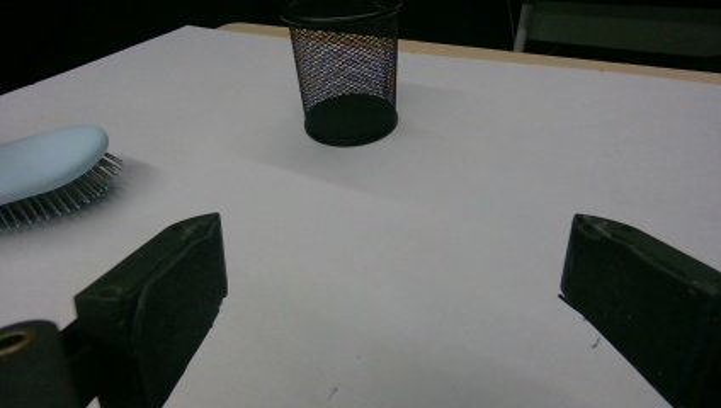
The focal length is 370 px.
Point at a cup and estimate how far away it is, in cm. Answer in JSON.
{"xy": [344, 31], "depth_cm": 24.4}
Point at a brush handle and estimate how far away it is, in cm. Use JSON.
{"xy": [48, 157], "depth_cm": 25.1}
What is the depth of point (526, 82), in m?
0.37
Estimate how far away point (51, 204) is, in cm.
25.3
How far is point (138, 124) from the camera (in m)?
0.36
